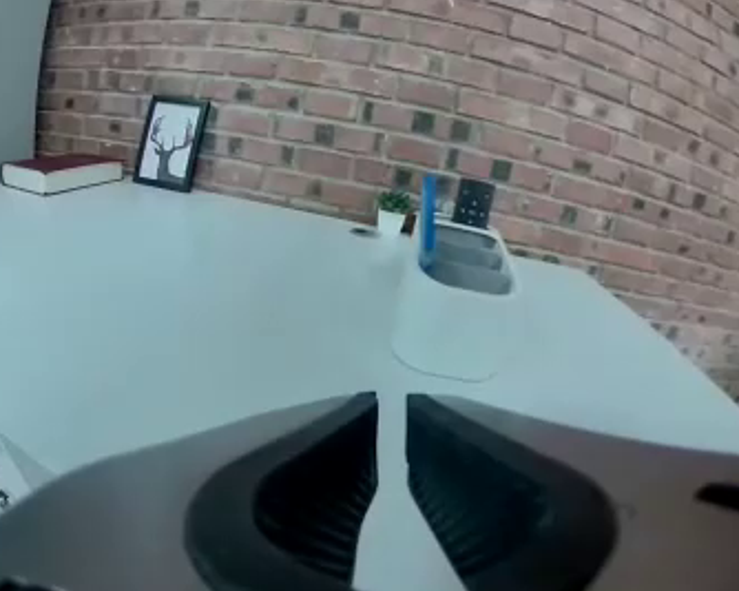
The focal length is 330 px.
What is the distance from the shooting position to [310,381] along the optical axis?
26.2 cm

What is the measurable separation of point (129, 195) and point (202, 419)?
1.898ft

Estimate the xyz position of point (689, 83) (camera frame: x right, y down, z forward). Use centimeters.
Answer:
(74.2, -45.6, 47.3)

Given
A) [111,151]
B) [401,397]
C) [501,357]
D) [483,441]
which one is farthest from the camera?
[111,151]

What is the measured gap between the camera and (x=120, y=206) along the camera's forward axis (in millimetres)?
508

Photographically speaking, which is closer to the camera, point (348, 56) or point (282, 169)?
point (348, 56)

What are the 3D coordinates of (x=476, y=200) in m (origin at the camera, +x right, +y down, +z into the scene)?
(0.125, -0.108, 0.362)

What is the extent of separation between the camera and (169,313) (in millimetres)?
296

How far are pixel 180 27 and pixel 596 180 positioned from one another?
1.00 meters

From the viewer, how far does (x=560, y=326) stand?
41.0 cm

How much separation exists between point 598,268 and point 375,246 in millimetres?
546

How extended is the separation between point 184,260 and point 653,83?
957 mm

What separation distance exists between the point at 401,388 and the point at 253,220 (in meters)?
0.44

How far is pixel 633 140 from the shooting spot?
0.56 meters

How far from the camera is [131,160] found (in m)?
0.69

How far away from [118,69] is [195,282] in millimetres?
710

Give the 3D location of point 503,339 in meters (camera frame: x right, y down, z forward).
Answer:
(0.113, 0.040, 0.276)

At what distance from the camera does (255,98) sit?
0.60 meters

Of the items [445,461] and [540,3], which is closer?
[445,461]

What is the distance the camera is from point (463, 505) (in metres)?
0.08

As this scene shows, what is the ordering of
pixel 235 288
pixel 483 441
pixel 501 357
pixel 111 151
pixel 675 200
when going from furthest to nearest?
pixel 111 151, pixel 675 200, pixel 235 288, pixel 501 357, pixel 483 441

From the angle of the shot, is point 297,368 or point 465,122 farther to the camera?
point 465,122

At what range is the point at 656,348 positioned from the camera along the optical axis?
37.8 centimetres
